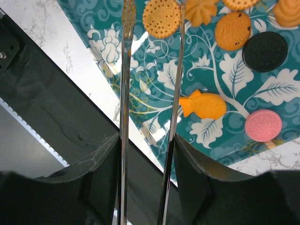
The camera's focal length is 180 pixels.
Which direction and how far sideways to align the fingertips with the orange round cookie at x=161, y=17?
right 1.8 centimetres
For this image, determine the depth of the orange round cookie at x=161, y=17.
around 22.1 centimetres
